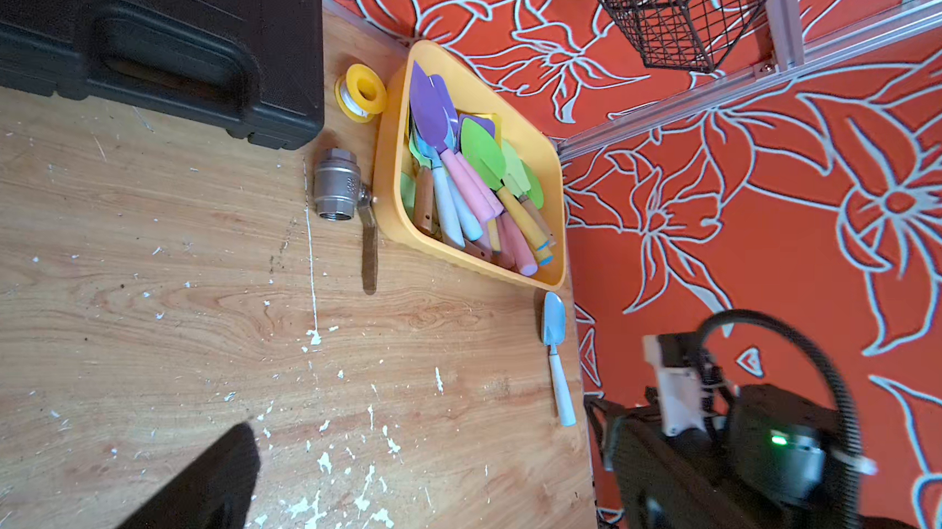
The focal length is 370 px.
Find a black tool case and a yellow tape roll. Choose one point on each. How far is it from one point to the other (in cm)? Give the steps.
Black tool case: pixel (116, 20), depth ≈ 25.2 cm
Yellow tape roll: pixel (360, 90), depth ≈ 45.7 cm
Difference across the image ≈ 13.0 cm
Depth difference = 45.7 − 25.2 = 20.5 cm
Distance = √(difference across the image² + depth difference²) = √(13.0² + 20.5²) = 24.3 cm
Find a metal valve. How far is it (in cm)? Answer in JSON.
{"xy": [337, 185], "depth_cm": 36.6}
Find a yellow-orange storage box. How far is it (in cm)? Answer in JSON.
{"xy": [389, 169], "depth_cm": 39.8}
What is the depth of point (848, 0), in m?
0.510
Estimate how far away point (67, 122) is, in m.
0.267
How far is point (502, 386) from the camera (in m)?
0.545
